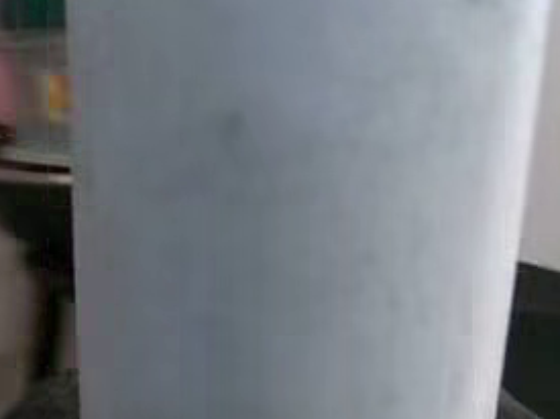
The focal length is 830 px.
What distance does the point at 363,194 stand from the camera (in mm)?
55

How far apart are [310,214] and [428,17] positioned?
0.015 m

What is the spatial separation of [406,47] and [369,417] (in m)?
0.025

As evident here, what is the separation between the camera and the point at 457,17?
57 mm

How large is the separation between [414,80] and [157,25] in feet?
0.057

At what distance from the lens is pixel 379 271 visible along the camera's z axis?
56 mm

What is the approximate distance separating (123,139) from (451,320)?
0.026 meters

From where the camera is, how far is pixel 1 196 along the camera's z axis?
832 mm

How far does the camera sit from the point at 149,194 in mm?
57

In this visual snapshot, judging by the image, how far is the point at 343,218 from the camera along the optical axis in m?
0.055

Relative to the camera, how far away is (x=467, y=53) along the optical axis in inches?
2.27

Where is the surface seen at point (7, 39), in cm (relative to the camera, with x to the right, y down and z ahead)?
(-28.0, -17.5, 84.1)

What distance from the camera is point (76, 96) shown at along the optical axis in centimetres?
6.2

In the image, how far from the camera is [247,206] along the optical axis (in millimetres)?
55

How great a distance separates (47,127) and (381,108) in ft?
2.746

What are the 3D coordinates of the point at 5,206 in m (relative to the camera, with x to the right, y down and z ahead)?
(-0.286, -0.004, 0.840)

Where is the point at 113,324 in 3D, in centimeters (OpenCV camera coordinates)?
(-1.2, 0.8, 5.9)
